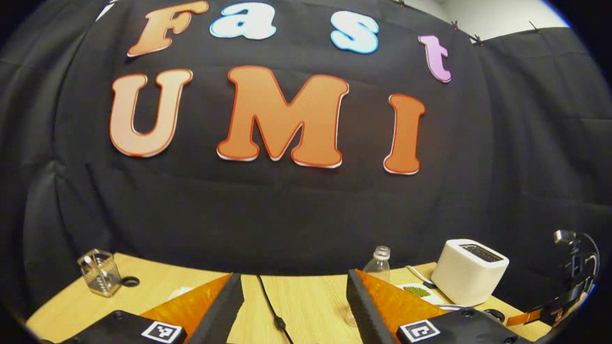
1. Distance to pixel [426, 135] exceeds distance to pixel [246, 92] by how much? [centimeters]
12.4
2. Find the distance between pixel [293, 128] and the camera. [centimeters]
60.6
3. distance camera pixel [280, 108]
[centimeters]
59.8
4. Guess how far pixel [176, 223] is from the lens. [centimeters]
56.5
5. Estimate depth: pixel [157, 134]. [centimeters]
54.7
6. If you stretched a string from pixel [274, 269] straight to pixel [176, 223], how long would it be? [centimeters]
33.8
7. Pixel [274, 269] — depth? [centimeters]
62.2
